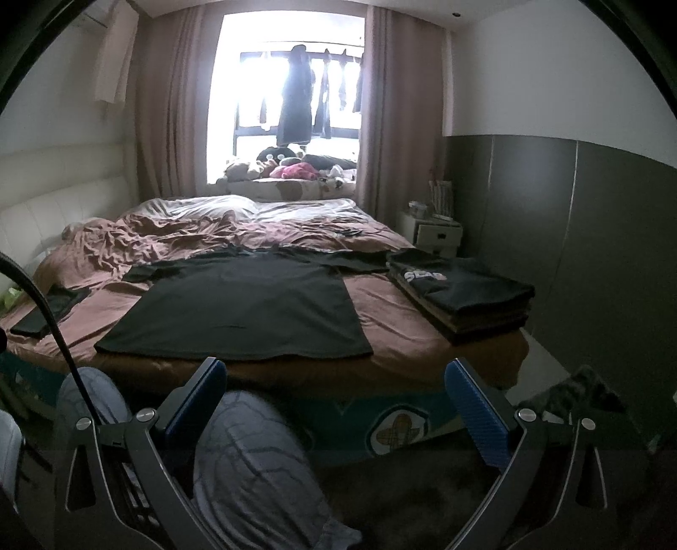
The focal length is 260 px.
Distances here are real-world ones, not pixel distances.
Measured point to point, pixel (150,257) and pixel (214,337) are 17.8 inches apart.
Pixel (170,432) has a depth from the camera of 2.3 inches.
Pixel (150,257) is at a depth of 22.8 inches.
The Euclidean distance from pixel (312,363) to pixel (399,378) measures 3.9 inches.
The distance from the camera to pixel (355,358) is 11.3 inches.
